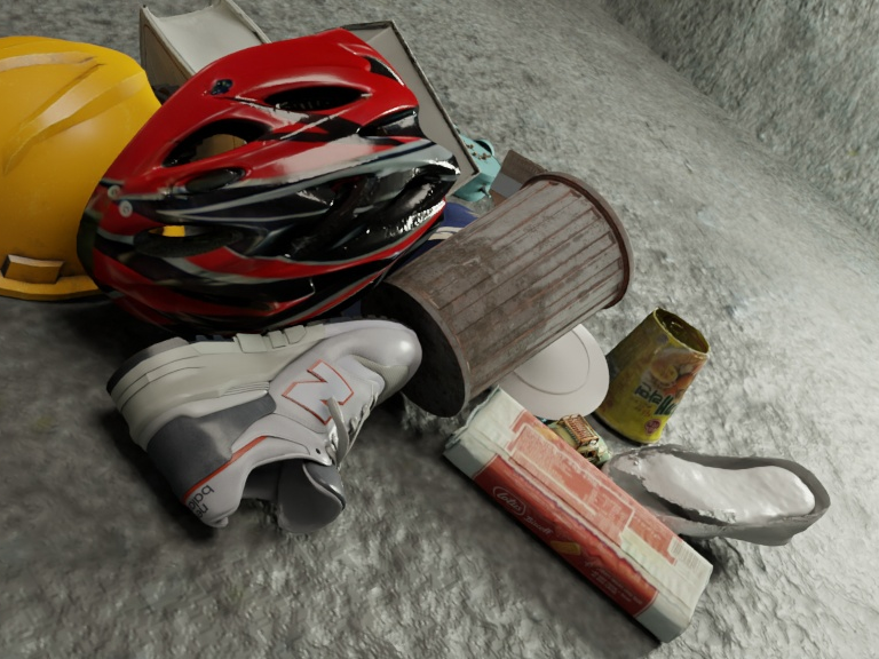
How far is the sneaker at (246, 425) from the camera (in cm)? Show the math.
Opposite edges: (108, 394), (420, 360)
Actual size parallel to the image plane ≈ 20.5 cm
Size in the image = sqrt((420 - 108)^2 + (394 - 360)^2) = 314 px
Focal length ≈ 1050 px
Depth = focal length * actual size / size in the image = 1050 * 20.5 / 314 = 68.6 cm
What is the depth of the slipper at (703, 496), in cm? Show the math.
Opposite edges: (605, 470), (829, 497)
Actual size parallel to the image plane ≈ 20.0 cm
Size in the image = sqrt((829 - 605)^2 + (497 - 470)^2) = 226 px
Depth = focal length * actual size / size in the image = 1050 * 20.0 / 226 = 92.9 cm
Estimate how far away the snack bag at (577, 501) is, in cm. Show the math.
Opposite edges: (466, 417), (694, 610)
Actual size parallel to the image plane ≈ 23.3 cm
Size in the image = sqrt((694 - 466)^2 + (610 - 417)^2) = 299 px
Depth = focal length * actual size / size in the image = 1050 * 23.3 / 299 = 81.8 cm
